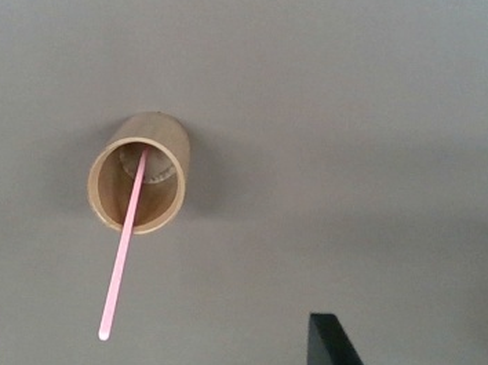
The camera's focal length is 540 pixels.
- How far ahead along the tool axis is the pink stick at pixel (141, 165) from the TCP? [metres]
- That'd be 0.324 m.
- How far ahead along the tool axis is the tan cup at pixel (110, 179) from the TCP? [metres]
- That'd be 0.321 m.
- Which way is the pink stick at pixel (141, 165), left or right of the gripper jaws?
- Left, that's it.
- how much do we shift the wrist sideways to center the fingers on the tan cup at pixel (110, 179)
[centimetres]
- My estimate is 6.0 cm left.
